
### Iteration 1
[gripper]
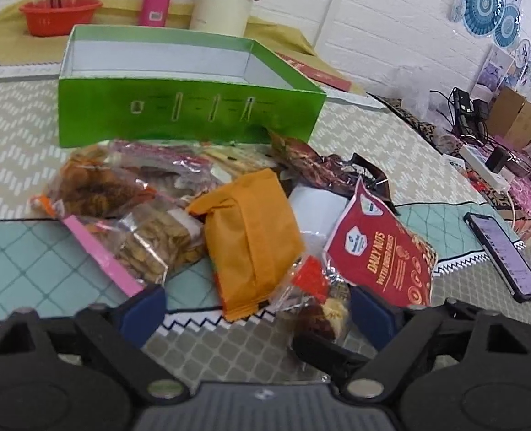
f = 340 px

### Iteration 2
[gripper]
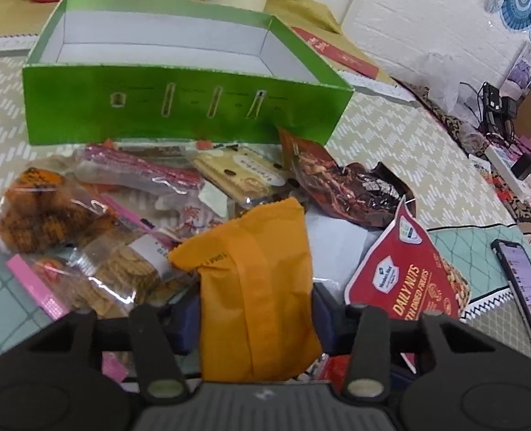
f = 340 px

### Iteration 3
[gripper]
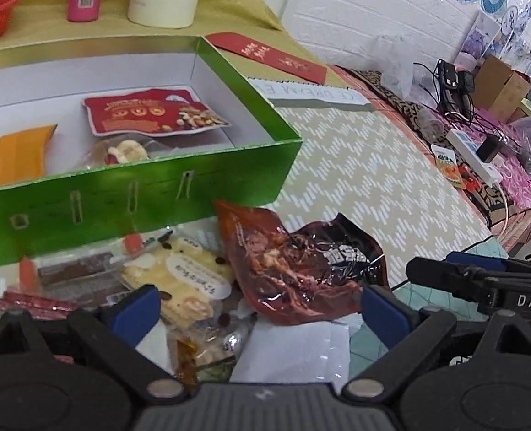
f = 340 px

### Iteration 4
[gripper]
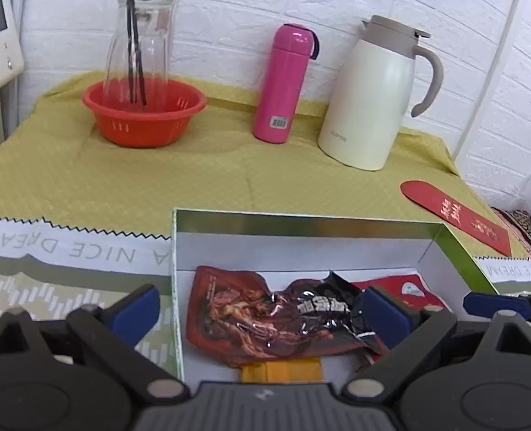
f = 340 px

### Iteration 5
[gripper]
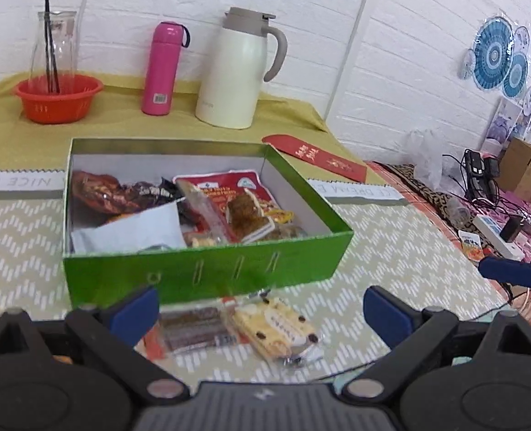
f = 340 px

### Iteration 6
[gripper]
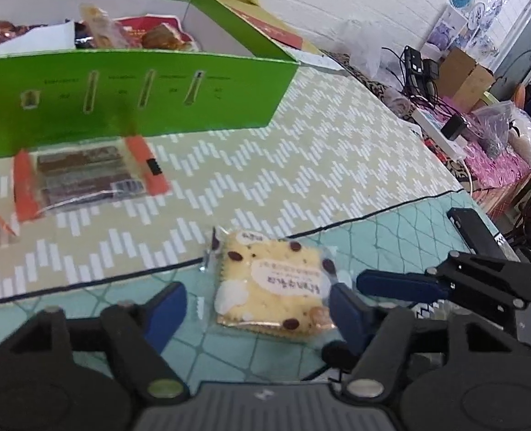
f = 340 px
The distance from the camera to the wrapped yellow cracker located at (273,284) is 17.7 cm.
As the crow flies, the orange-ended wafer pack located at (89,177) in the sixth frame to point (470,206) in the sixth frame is 43.6 cm.
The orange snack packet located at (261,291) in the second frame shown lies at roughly 13.9 cm from the camera.
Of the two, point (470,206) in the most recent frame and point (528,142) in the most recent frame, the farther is point (528,142) in the most recent frame.
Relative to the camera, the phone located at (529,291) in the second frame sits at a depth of 28.8 cm.
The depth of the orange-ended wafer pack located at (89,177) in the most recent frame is 17.7 cm.
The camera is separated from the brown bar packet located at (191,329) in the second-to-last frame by 26.8 cm.
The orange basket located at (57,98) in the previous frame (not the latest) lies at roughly 47.6 cm from the camera.
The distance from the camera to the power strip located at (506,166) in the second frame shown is 73.4 cm.
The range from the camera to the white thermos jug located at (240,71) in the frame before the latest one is 65.1 cm.
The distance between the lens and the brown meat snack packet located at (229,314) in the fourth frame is 23.0 cm.
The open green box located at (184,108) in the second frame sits 24.7 cm from the camera.
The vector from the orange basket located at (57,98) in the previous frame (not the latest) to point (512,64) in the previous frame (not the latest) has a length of 158.4 cm.
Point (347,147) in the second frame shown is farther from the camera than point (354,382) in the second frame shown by 29.2 cm.
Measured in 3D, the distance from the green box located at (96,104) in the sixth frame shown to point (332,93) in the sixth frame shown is 33.6 cm.
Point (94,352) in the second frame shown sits 7.7 cm from the camera.
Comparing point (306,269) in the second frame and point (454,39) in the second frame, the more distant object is point (454,39) in the second frame.
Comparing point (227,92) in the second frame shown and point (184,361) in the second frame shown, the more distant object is point (227,92) in the second frame shown.
